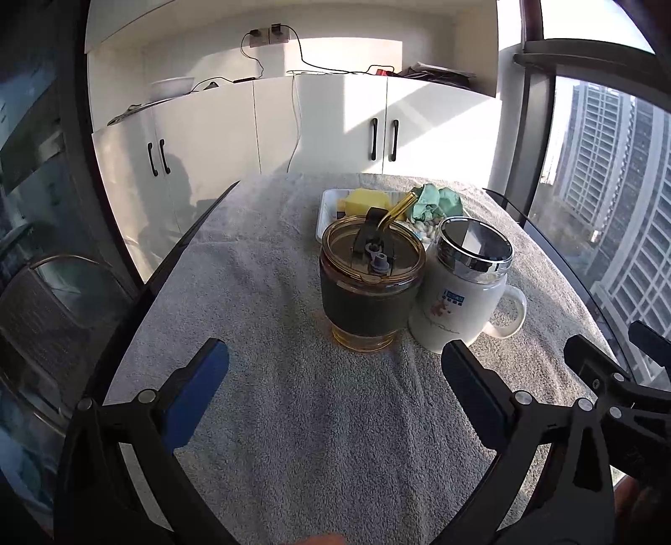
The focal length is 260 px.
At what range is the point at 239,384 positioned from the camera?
219 millimetres

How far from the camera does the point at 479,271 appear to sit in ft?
0.60

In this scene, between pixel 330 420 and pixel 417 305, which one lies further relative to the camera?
pixel 417 305

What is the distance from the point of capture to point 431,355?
245mm

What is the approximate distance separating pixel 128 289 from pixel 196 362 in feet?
4.56

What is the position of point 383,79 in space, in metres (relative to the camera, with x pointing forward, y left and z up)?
(0.577, -0.142, 0.528)

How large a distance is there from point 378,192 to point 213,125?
1.957 feet

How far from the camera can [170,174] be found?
29.57 inches

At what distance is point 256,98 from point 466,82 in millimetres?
719

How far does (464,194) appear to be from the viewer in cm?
58.7

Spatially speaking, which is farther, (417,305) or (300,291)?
(300,291)

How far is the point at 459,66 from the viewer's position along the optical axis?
2.408 feet

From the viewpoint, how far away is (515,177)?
662 millimetres

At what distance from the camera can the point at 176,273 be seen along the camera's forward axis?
0.35 meters

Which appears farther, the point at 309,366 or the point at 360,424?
the point at 309,366

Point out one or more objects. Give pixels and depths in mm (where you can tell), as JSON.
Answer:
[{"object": "white lidded mug", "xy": [461, 294], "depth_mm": 194}, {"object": "tray", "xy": [325, 210], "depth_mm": 440}, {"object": "amber glass tumbler", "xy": [369, 289]}]

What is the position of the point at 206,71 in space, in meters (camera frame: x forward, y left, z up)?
(0.820, 0.581, 0.898)

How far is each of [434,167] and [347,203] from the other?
492 millimetres
